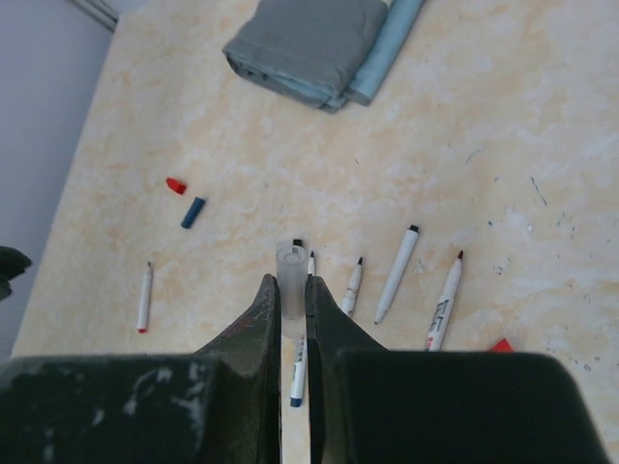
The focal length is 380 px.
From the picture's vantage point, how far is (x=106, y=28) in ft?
2.560

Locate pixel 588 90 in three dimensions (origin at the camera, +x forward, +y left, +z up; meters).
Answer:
(0.268, -0.200, 0.104)

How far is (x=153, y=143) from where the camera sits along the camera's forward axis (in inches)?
21.78

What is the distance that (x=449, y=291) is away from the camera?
27.6cm

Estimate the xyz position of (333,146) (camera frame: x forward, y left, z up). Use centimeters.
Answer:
(37.6, -2.4, 8.8)

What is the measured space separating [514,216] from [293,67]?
0.260 m

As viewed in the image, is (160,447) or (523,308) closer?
(160,447)

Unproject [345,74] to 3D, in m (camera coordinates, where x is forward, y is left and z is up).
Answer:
(0.350, -0.034, 0.148)

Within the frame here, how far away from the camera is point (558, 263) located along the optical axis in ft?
0.823

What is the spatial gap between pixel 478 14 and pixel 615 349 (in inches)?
11.19

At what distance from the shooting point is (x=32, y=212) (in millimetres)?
689

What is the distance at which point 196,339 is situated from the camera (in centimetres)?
40.8

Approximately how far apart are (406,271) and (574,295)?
0.370 feet

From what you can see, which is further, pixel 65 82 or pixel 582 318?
pixel 65 82

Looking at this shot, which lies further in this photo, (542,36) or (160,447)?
(542,36)

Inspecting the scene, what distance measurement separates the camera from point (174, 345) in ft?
1.389

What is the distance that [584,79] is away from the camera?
27.1 cm

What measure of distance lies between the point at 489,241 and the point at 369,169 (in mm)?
122

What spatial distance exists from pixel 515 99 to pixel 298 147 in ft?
0.666

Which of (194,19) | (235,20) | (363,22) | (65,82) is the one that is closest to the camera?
(363,22)

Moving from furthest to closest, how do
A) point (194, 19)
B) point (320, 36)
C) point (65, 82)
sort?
1. point (65, 82)
2. point (194, 19)
3. point (320, 36)

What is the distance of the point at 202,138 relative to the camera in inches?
19.37

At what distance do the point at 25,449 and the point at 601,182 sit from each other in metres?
0.313

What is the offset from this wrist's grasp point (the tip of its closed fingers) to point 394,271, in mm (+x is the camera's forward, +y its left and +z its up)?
(154, -71, -9)

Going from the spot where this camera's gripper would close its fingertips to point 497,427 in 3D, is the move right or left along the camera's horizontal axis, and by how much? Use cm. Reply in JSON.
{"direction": "right", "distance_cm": 1.9}

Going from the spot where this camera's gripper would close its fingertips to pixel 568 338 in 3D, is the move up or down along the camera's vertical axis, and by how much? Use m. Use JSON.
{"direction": "down", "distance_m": 0.046}

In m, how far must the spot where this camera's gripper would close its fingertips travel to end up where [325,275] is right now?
0.196
